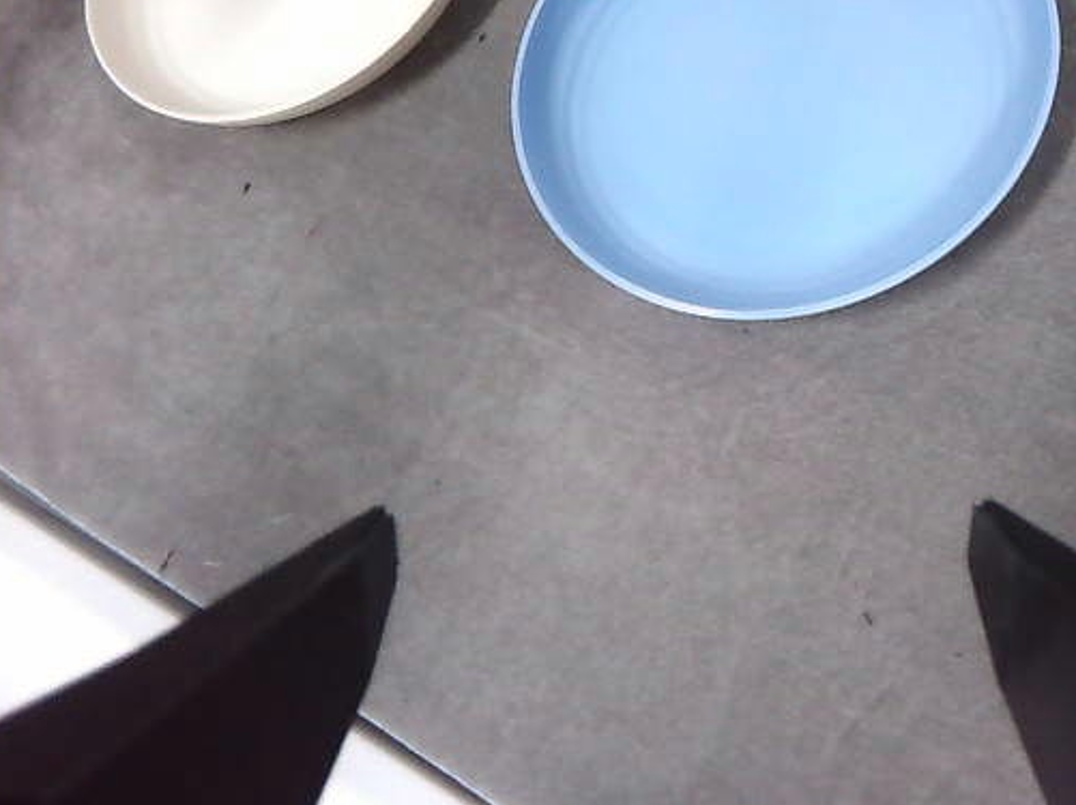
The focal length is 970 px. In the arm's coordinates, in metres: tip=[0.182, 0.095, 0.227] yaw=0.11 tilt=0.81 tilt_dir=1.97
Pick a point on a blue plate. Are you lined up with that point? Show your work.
Blue plate: pixel (787, 71)
Going straight down, the gripper lands at: (869, 645)
Offset right in the image ~ -0.015 m
Offset up in the image ~ 0.207 m
Image right, in the arm's axes = (cos(yaw), sin(yaw)) = (cos(0.11), sin(0.11)) = (0.994, 0.110)
Image up, in the arm's axes = (-sin(yaw), cos(yaw)) = (-0.110, 0.994)
Move = offset right * image right + offset up * image up = -0.015 * (0.994, 0.110) + 0.207 * (-0.110, 0.994) = (-0.038, 0.204) m
Goal = tip + move = (0.182, 0.095) + (-0.038, 0.204) = (0.144, 0.299) m
Length of the move = sqrt((-0.038)**2 + 0.204**2) = 0.208 m
Lined up (within 0.02 m)? 0.208 >= 0.02, so no
